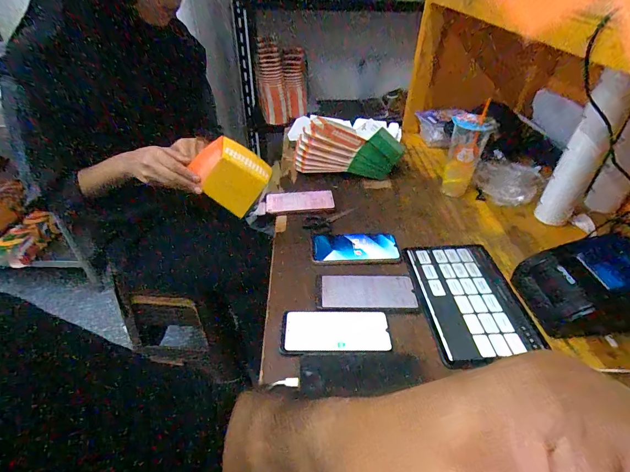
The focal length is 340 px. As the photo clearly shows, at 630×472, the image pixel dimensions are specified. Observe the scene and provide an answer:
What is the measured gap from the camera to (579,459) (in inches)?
3.30

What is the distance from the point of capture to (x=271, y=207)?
2.479 ft

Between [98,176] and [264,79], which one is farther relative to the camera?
[264,79]

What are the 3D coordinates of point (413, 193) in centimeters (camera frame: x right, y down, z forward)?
(24.2, -10.5, 83.6)

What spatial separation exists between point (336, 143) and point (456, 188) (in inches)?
12.08

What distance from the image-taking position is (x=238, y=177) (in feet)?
1.92

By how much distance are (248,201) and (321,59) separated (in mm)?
1090

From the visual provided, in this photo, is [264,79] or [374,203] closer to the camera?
[374,203]

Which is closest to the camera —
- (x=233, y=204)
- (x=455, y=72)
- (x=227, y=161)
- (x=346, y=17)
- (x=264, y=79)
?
(x=227, y=161)

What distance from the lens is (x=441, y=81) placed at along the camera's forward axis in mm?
979

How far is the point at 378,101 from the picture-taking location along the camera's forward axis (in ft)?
5.69

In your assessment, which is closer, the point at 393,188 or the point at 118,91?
the point at 118,91

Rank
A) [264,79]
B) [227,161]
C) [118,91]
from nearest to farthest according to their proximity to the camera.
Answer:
1. [227,161]
2. [118,91]
3. [264,79]

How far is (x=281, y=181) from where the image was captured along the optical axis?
2.932 ft

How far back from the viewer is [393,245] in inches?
25.90

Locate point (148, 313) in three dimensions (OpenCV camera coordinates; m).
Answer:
(-0.268, 0.125, 0.548)

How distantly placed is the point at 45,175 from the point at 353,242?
0.58m

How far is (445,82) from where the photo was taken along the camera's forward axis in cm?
97.0

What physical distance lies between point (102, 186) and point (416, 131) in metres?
0.84

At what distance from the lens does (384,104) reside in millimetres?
1716

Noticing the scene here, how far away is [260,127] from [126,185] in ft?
3.61

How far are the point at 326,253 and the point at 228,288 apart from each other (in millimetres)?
190

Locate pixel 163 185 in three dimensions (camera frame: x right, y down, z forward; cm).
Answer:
(-26.6, -8.8, 59.6)
